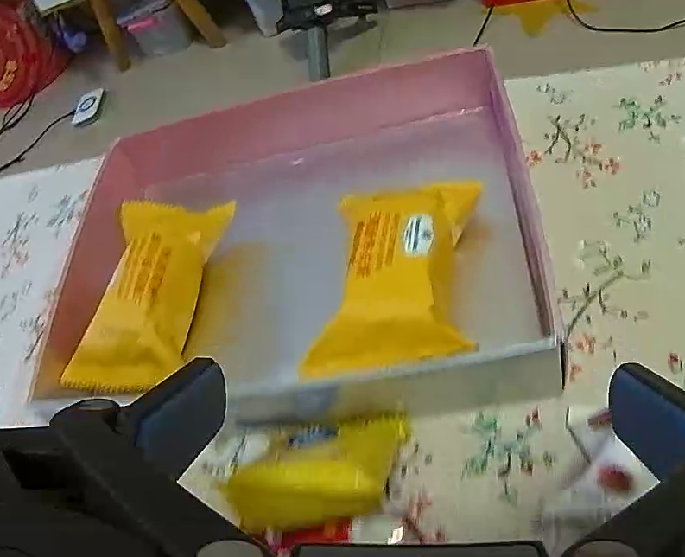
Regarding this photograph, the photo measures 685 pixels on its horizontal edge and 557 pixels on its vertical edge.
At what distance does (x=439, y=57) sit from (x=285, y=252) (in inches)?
5.53

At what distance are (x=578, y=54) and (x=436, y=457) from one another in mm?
784

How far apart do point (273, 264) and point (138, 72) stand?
39.12 inches

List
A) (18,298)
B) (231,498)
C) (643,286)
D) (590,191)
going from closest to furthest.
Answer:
(231,498) → (643,286) → (590,191) → (18,298)

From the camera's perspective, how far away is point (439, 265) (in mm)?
268

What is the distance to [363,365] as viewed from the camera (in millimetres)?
256

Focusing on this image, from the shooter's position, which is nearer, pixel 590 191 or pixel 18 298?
pixel 590 191

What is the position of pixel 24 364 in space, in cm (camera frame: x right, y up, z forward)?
(-20.1, -5.7, 36.9)

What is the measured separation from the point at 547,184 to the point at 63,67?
1283 mm

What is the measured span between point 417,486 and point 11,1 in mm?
1322

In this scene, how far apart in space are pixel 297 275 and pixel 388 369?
0.385 ft

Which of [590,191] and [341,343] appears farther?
[590,191]

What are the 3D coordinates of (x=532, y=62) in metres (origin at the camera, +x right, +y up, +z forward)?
(0.276, 0.315, 0.875)

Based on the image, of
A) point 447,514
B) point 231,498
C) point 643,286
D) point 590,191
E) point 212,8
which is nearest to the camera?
point 231,498

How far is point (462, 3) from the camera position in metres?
1.011

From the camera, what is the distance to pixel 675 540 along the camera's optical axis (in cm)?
5.8

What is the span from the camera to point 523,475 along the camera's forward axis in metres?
0.243

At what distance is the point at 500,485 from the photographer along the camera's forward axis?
0.800 ft

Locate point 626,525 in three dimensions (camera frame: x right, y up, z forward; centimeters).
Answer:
(3.0, -2.8, 6.1)

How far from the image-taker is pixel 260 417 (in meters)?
0.267

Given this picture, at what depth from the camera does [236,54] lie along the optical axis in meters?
1.112

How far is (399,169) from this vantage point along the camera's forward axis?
0.363 metres

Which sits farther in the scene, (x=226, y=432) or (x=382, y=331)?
(x=226, y=432)
